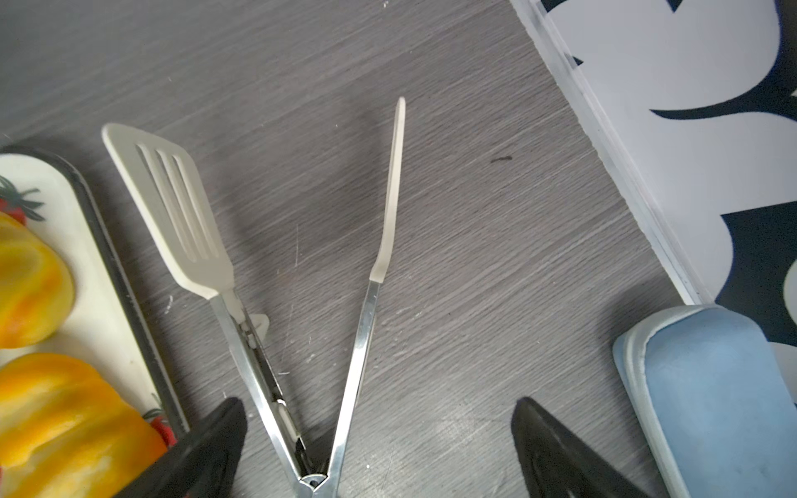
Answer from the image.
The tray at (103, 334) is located 198 mm from the end effector's fingertips.
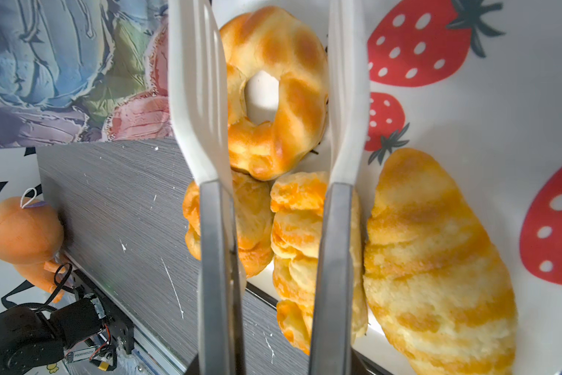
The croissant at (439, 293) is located 76 mm from the end effector's fingertips.
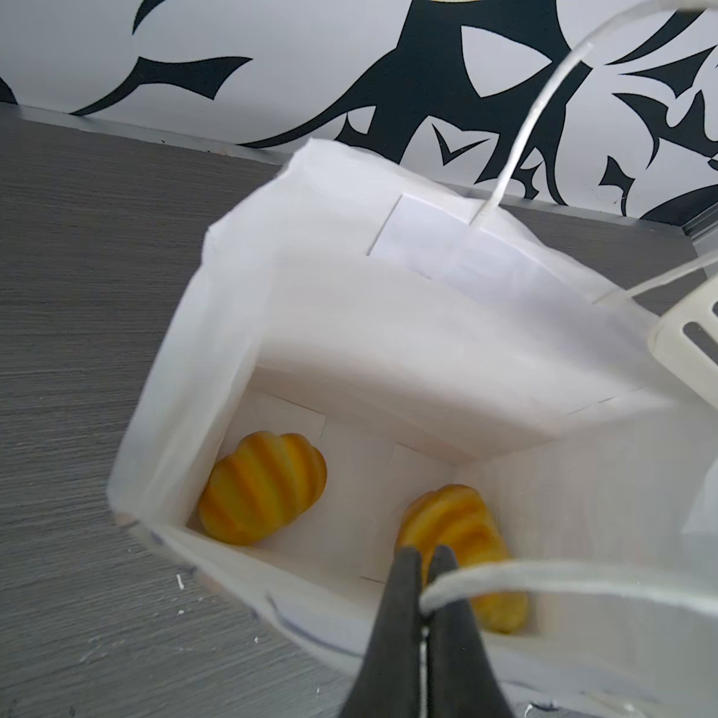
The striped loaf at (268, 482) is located 211 mm from the end effector's fingertips.
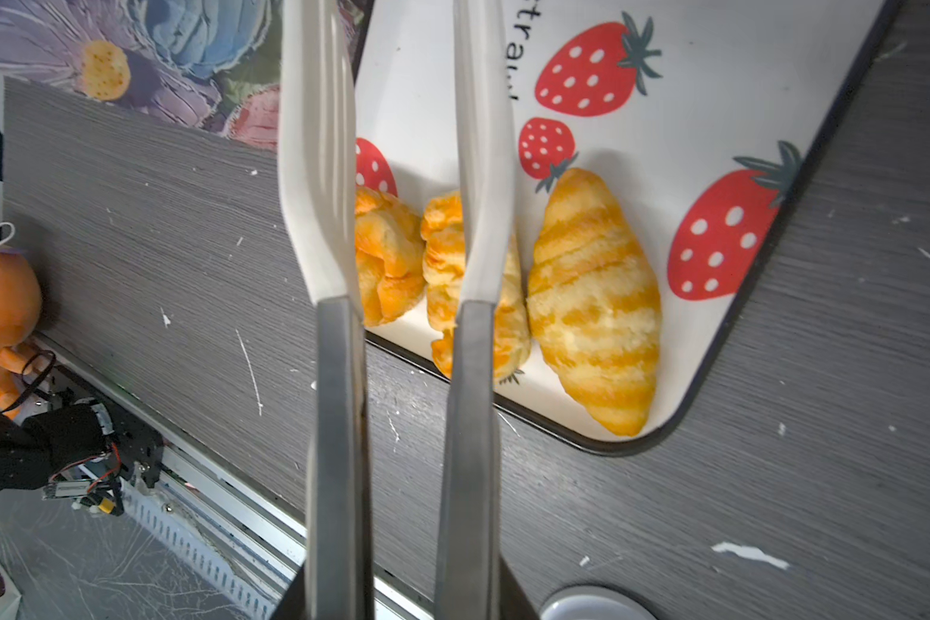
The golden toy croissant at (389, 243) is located 174 mm from the end effector's fingertips.
